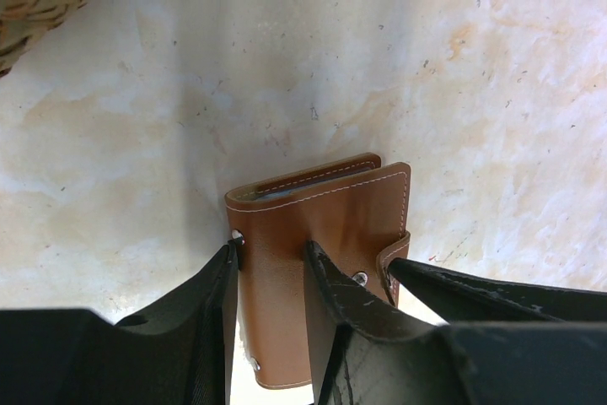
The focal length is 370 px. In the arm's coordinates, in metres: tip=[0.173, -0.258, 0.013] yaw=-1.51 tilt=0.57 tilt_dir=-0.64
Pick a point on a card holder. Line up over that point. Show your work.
Card holder: at (334, 204)
Where the gripper would land: (269, 249)
Gap right in the image ≈ 0.024 m
Gap up in the image ≈ 0.020 m
Image right, in the arm's axes = (cos(yaw), sin(yaw)) = (cos(-1.51), sin(-1.51)) = (0.061, -0.998)
Image up, in the arm's axes = (-sin(yaw), cos(yaw)) = (0.998, 0.061)
Move = gap right × image right + gap up × image up = 0.024 × (0.061, -0.998) + 0.020 × (0.998, 0.061) = (0.021, -0.023) m
New position = tip + move = (0.173, -0.258) + (0.021, -0.023) = (0.194, -0.281) m
Length of the move = √(0.021² + (-0.023)²) = 0.031 m
Lined up already (within 0.02 m)? 0.031 ≥ 0.02, so no
